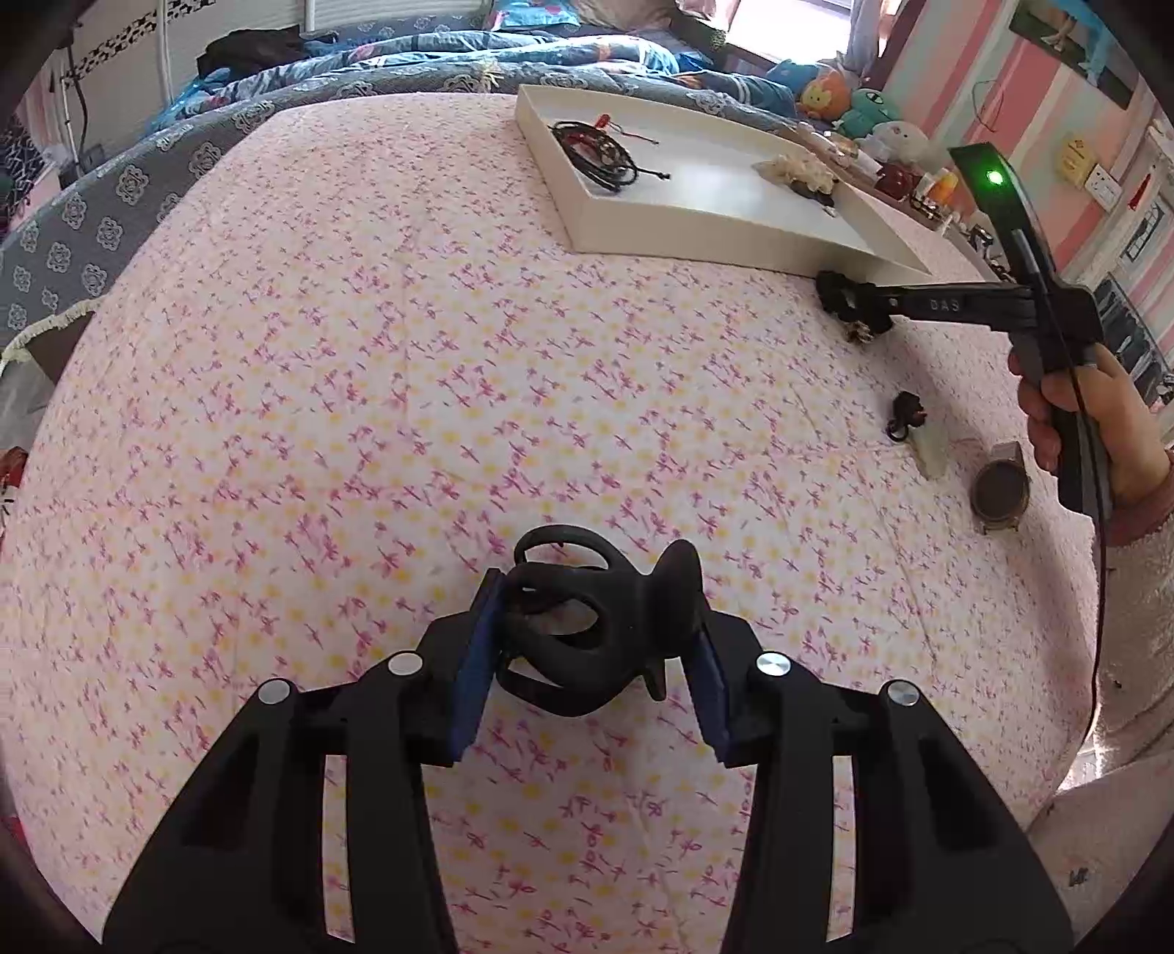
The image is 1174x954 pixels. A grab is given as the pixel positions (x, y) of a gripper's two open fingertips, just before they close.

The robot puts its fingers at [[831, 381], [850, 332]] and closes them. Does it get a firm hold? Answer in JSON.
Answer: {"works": false, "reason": "misses"}

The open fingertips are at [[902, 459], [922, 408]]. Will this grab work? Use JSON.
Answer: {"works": true}

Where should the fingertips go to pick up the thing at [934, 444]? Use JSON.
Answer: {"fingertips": [[889, 445], [927, 409]]}

